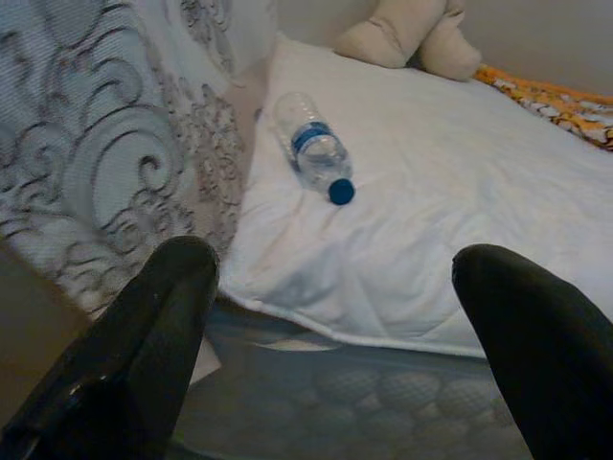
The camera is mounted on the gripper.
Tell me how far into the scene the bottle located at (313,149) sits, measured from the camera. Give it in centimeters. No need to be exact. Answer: I'd estimate 46 cm.
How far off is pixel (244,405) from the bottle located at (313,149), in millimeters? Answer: It's about 293 mm.
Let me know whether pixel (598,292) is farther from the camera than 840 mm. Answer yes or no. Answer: No
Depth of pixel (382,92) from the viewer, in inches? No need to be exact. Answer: 36 in or so.
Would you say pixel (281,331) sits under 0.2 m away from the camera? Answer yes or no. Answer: No
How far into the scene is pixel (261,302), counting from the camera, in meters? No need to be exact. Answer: Approximately 0.35 m.
